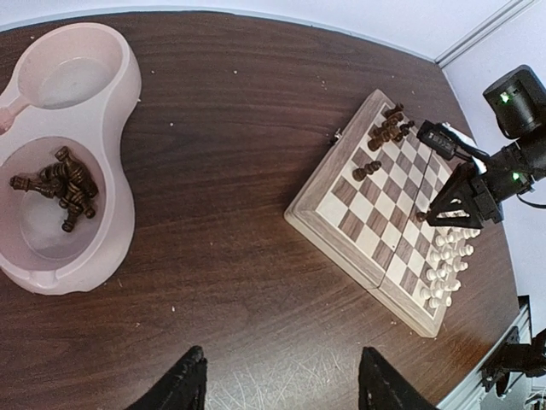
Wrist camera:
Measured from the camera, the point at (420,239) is 379 millimeters away.
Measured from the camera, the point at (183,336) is 252 millimeters away.
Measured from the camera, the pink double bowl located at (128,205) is 247 millimeters away.
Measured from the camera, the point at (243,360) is 268 millimeters away.
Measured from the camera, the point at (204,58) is 343 millimeters away.
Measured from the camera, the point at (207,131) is 319 millimeters away.
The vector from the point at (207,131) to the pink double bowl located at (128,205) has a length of 128 millimeters.
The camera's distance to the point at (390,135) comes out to 349 millimeters.
